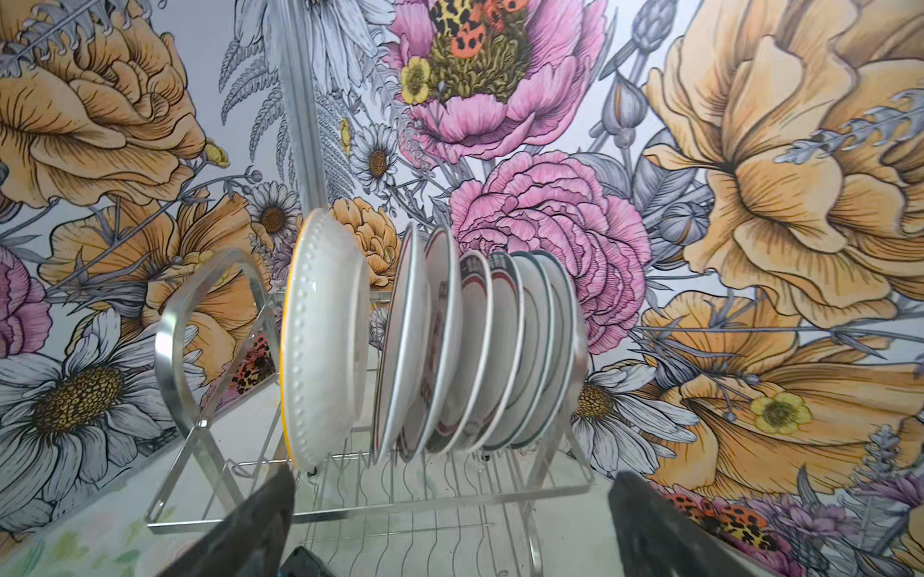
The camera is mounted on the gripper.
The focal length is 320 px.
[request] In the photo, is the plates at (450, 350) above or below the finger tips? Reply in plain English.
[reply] The plates at (450, 350) appears above the finger tips in the photo.
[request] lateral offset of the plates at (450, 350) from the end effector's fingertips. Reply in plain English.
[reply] The lateral offset of the plates at (450, 350) from the gripper fingertips is 4 millimeters to the left.
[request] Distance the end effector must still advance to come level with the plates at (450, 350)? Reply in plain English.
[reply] Looking down the gripper's axis, the fingertips are behind the plates at (450, 350) by 115 millimeters.
